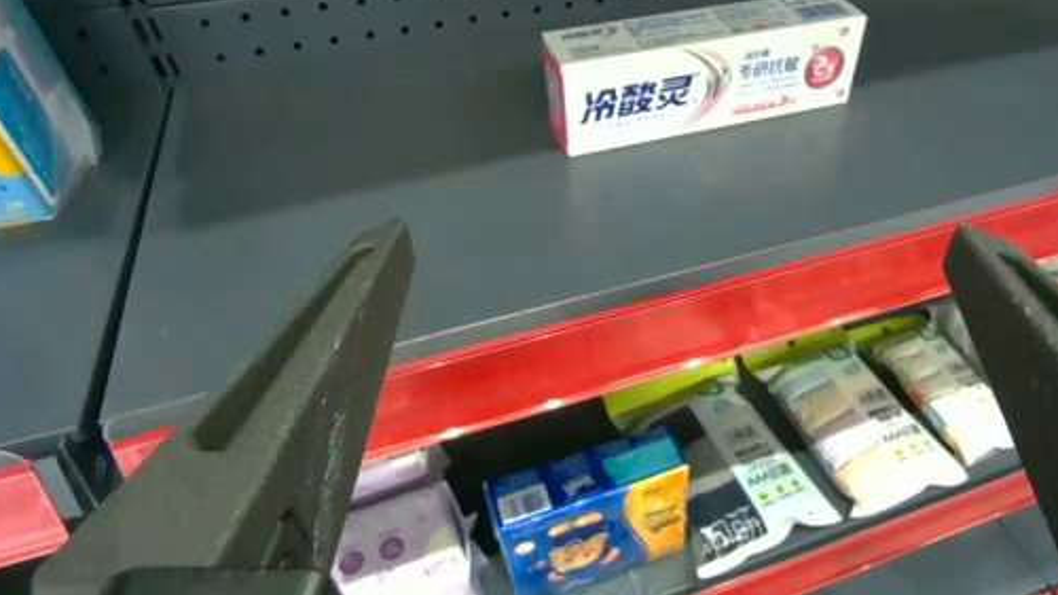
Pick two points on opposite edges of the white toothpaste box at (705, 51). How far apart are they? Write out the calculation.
Actual size ~ 7.1 cm
Endpoints: (699, 9), (717, 129)
Size in the image = sqrt((717 - 699)**2 + (129 - 9)**2) = 121 px
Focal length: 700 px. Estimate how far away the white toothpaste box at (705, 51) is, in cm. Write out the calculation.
Depth = focal length * actual size / size in the image = 700 * 7.1 / 121 = 41.1 cm
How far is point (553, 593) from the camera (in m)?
0.630
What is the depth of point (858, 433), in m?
0.727
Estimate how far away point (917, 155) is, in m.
0.409
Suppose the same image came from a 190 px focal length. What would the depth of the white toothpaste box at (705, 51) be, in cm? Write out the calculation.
Depth = focal length * actual size / size in the image = 190 * 7.1 / 121 = 11.1 cm
